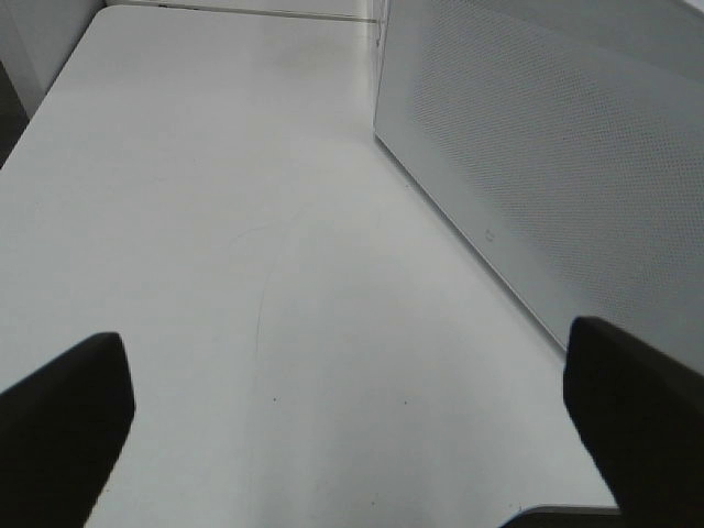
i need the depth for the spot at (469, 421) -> About 38 cm
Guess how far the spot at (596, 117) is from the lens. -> About 32 cm
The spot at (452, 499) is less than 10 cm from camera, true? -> No
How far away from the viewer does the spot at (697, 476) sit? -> About 8 cm
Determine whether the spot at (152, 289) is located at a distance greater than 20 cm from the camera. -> Yes
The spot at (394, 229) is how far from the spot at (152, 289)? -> About 21 cm
